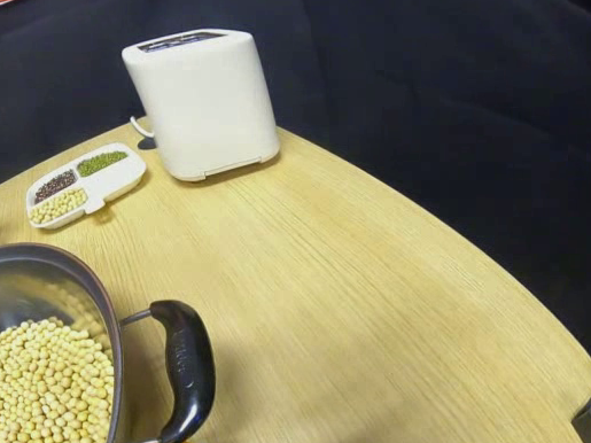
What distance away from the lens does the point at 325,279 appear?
0.26 meters

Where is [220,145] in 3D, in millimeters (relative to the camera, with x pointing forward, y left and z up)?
(341, 66, 84)

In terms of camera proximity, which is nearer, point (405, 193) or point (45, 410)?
point (45, 410)

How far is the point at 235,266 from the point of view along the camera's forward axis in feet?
0.89

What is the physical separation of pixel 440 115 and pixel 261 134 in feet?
1.59

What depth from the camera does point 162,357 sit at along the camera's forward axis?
0.672 ft

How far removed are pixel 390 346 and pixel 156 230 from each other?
228mm

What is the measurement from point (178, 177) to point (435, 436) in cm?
33.1

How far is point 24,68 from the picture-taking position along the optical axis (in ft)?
1.58

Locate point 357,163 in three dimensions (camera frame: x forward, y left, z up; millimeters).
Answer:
(871, -155, 158)

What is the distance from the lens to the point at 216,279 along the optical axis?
0.856 ft

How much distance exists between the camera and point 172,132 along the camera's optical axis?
1.056ft

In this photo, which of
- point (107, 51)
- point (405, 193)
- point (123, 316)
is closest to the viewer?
point (123, 316)

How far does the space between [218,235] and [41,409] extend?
0.671 feet

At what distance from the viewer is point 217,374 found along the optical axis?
196mm

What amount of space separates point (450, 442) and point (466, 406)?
2.5 cm

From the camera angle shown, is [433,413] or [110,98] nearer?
[433,413]

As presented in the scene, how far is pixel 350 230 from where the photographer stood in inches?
11.65

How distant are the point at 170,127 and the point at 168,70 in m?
0.06

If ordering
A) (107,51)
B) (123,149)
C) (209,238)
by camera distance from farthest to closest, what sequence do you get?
(107,51)
(123,149)
(209,238)

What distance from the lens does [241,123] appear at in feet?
1.10

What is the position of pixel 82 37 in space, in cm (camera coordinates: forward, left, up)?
(52.2, 33.8, 41.5)
